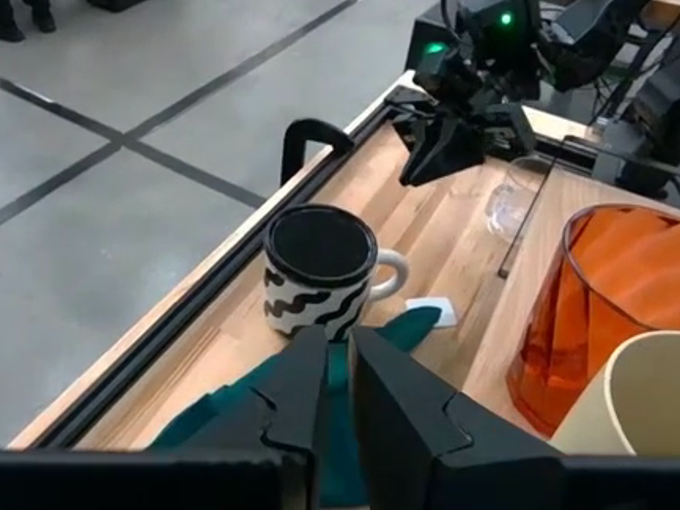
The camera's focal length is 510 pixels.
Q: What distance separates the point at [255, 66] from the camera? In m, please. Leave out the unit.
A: 2.76
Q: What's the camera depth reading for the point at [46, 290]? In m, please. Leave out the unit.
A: 1.54
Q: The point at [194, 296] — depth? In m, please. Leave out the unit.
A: 0.50
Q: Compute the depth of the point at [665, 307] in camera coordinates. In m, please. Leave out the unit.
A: 0.27
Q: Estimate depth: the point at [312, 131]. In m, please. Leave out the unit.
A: 0.70
